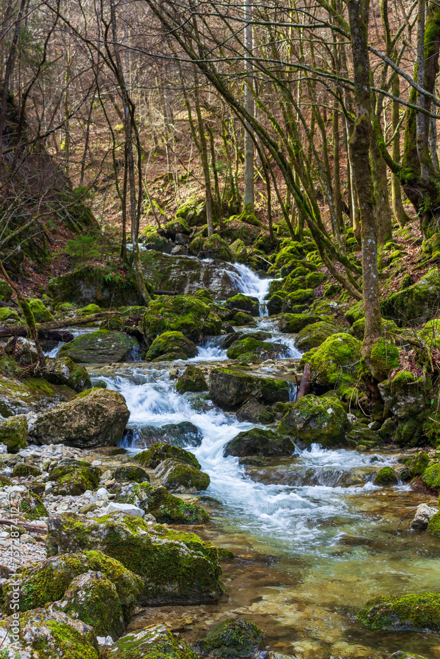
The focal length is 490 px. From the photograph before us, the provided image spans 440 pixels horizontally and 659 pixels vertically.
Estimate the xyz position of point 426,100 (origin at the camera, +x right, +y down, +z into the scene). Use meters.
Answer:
(4.03, -4.47, 9.54)

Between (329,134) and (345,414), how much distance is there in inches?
958

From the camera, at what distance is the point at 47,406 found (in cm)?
780

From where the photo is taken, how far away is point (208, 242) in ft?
70.2

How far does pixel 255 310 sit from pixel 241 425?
8.81 metres

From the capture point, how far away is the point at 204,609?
125 inches

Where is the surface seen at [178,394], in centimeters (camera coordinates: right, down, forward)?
(-80, 125, 938)

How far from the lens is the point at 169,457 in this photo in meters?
6.30

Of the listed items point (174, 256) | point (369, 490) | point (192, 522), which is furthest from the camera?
point (174, 256)

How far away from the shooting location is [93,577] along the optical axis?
2.68 m

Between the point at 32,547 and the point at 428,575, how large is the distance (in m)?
2.83

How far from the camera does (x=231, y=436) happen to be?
25.0 feet

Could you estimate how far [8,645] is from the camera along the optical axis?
2057mm

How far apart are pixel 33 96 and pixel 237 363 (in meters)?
12.2

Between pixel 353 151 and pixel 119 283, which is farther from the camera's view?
pixel 119 283

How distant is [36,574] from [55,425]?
4.25 metres

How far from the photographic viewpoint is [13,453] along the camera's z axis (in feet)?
19.8

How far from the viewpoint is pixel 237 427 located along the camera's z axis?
804cm

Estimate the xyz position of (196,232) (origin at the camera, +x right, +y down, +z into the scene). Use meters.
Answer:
(-1.16, -4.87, 24.47)

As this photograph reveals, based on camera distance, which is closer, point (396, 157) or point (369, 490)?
point (369, 490)

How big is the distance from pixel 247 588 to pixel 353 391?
183 inches

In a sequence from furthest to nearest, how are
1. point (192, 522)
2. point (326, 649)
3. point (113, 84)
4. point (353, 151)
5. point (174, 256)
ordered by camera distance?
point (174, 256) > point (113, 84) > point (353, 151) > point (192, 522) > point (326, 649)

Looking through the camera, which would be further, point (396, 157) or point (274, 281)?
point (274, 281)
